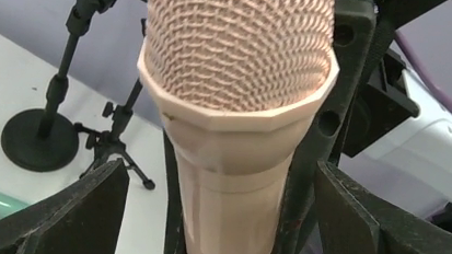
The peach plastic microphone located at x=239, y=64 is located 6.6 cm from the end effector's fingertips.
